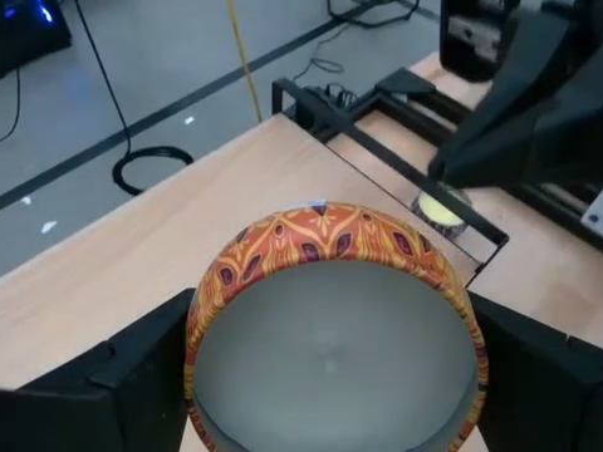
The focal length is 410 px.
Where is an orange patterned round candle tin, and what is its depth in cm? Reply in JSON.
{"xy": [334, 333], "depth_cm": 8.4}
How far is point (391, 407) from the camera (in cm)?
8.8
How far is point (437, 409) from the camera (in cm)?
8.7
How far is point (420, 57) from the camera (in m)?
2.113
